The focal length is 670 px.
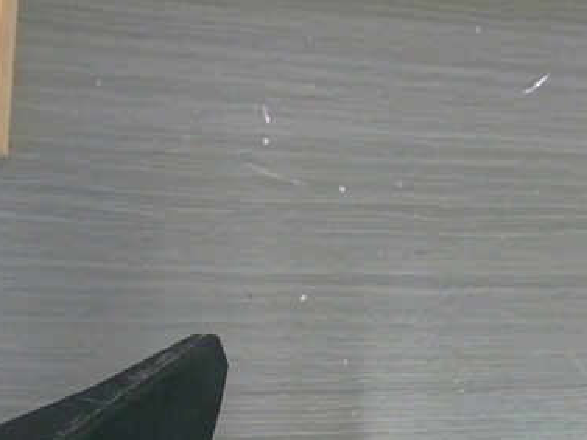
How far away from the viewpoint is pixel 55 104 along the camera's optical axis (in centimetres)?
44.1

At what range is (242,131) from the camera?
0.438m

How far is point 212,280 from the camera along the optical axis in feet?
1.341

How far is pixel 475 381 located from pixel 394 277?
0.081 meters

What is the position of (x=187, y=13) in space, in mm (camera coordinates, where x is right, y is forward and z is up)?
(-64, 463, 132)

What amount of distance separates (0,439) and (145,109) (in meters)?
0.363

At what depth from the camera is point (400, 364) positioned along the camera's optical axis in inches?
15.51

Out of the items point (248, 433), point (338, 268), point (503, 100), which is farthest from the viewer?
point (503, 100)

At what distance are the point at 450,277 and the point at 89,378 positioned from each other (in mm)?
215

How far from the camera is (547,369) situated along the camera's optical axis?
39.3 cm

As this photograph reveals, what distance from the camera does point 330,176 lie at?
1.413 ft

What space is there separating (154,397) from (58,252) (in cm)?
31.6

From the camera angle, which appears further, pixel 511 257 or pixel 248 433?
pixel 511 257

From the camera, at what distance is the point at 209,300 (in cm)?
40.5

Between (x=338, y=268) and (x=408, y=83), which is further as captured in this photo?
(x=408, y=83)

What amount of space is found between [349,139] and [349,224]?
0.058 metres

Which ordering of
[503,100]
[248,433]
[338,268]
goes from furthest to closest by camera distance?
[503,100], [338,268], [248,433]

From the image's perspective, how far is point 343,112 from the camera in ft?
1.459

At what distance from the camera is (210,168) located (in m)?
0.430

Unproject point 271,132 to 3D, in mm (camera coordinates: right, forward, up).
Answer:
(-12, 439, 54)

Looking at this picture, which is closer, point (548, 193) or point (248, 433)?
point (248, 433)

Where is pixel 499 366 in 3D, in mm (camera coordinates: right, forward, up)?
(125, 394, -90)

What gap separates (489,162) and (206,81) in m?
0.188
